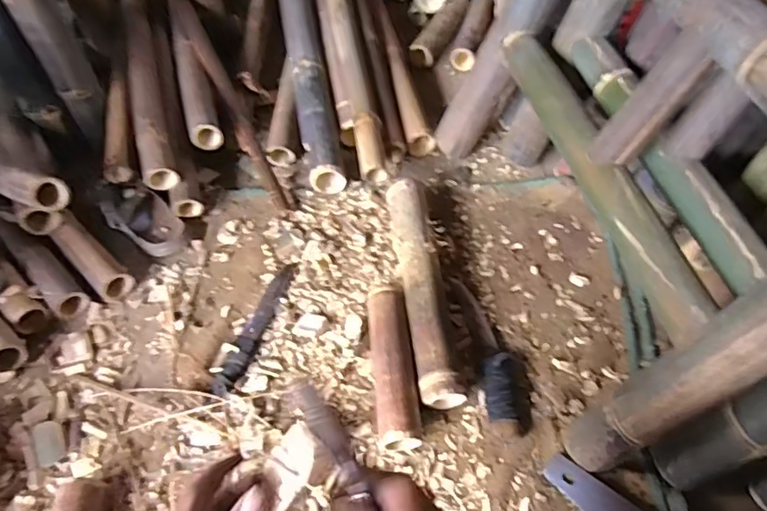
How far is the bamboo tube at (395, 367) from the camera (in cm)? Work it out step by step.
Opposite edges: (383, 286), (401, 449)
Physical size across the line of sight ≈ 24.2 cm
Size in pixels = sqrt((401 - 383)^2 + (449 - 286)^2) = 164 px
Focal length ≈ 550 px
Depth = focal length * physical size / size in pixels = 550 * 24.2 / 164 = 81.2 cm
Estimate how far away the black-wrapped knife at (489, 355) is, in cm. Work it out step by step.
Opposite edges: (462, 283), (506, 438)
Physical size across the line of sight ≈ 24.4 cm
Size in pixels = sqrt((506 - 462)^2 + (438 - 283)^2) = 161 px
Depth = focal length * physical size / size in pixels = 550 * 24.4 / 161 = 83.4 cm
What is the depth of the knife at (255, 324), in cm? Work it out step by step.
Opposite edges: (294, 264), (217, 396)
Physical size across the line of sight ≈ 24.2 cm
Size in pixels = sqrt((294 - 217)^2 + (396 - 264)^2) = 153 px
Depth = focal length * physical size / size in pixels = 550 * 24.2 / 153 = 87.0 cm
